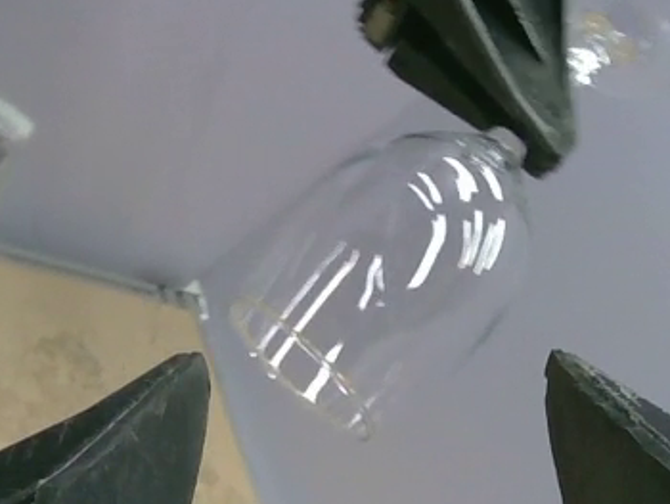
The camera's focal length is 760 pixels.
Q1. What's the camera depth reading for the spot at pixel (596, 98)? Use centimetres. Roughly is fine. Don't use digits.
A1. Seventy-three centimetres

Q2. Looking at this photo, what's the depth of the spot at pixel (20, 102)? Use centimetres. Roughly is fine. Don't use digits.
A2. Sixty-eight centimetres

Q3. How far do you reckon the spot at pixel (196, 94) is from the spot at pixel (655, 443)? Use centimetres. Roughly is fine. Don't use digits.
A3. Seventy centimetres

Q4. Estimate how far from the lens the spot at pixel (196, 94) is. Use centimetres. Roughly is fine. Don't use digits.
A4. Seventy-five centimetres

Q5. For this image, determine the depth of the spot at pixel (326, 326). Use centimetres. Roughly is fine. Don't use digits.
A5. Twenty-three centimetres

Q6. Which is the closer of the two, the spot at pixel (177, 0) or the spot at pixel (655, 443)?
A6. The spot at pixel (655, 443)

